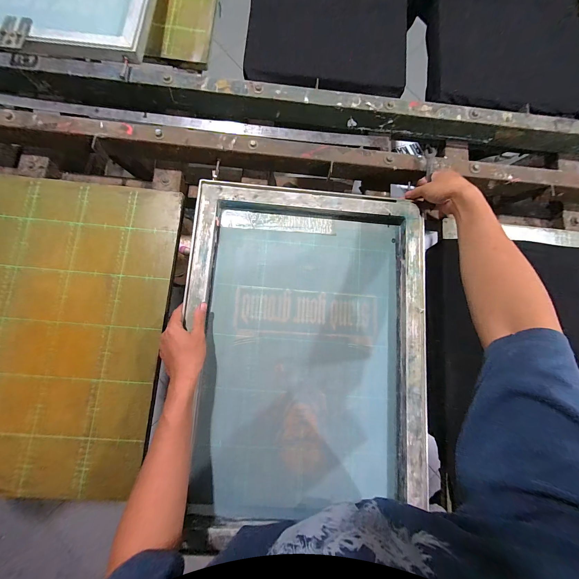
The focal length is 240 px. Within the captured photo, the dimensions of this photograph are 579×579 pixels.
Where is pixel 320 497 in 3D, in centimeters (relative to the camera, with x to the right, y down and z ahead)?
(5.9, 40.0, 47.0)

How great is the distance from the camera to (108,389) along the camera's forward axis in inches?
18.11

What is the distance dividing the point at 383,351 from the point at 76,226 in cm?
68.8

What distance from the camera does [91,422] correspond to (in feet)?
1.477

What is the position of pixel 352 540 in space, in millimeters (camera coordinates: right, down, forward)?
(63, 249, 243)

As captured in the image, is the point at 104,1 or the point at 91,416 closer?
the point at 91,416

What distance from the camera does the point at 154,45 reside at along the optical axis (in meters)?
0.579

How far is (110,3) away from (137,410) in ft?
2.886

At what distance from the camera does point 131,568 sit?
0.963 ft

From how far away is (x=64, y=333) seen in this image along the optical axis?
476 millimetres

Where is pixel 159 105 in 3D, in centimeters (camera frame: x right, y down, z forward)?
(-30.0, -42.4, 56.4)

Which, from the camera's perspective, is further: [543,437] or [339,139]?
[339,139]

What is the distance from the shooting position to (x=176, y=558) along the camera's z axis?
1.036 ft

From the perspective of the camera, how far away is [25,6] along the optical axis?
523 millimetres

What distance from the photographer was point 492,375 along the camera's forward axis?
289mm

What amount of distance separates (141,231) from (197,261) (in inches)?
5.85

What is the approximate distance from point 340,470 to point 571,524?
13.93 inches

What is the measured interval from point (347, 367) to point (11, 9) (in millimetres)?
1031

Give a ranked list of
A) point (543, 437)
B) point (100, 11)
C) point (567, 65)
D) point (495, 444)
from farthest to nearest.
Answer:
point (567, 65), point (100, 11), point (495, 444), point (543, 437)

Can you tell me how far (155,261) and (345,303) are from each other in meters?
0.405

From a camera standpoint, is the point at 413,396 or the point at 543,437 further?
the point at 413,396

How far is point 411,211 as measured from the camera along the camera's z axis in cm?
52.4

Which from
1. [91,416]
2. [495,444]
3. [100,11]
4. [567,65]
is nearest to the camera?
[495,444]
